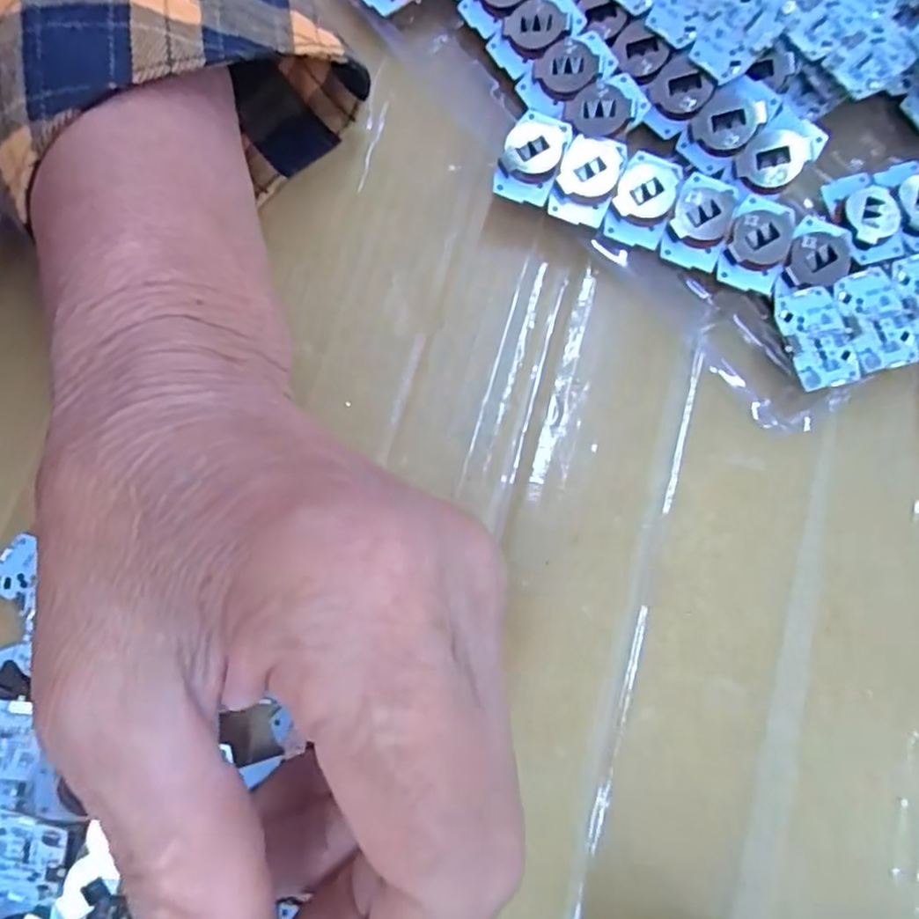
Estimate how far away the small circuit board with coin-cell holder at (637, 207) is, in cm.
20.5
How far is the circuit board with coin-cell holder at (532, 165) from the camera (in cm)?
21.0
